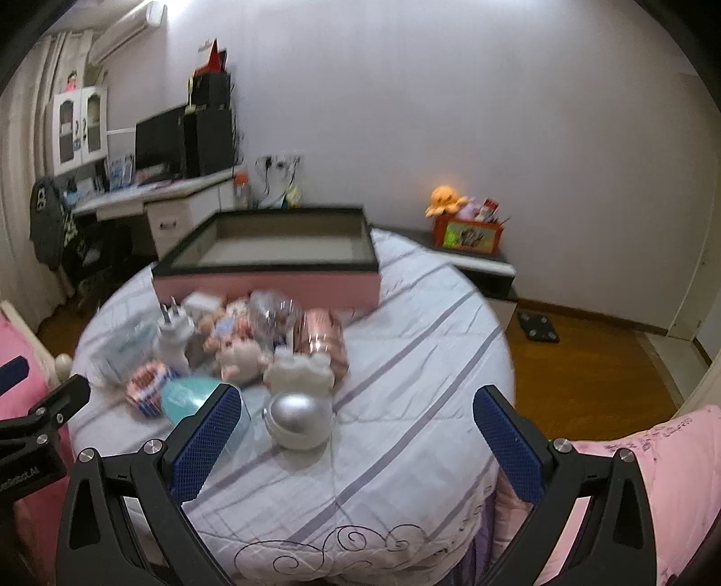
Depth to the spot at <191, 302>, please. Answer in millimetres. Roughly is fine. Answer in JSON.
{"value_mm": 250}

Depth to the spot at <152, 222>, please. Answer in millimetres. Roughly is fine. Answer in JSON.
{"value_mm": 1050}

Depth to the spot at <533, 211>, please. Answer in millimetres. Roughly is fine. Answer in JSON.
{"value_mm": 1267}

